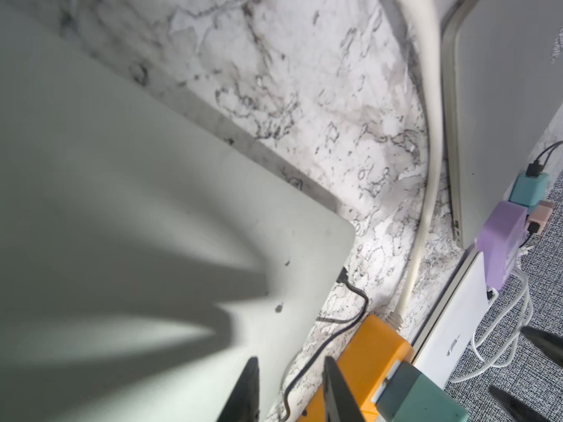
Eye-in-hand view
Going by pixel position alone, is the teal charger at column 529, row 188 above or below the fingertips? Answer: above
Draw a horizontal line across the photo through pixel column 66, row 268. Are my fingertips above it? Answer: no
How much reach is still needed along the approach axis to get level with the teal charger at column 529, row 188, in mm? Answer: around 258 mm
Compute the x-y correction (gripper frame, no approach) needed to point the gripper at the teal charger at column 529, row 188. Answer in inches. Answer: 12.6 in right / 1.1 in down
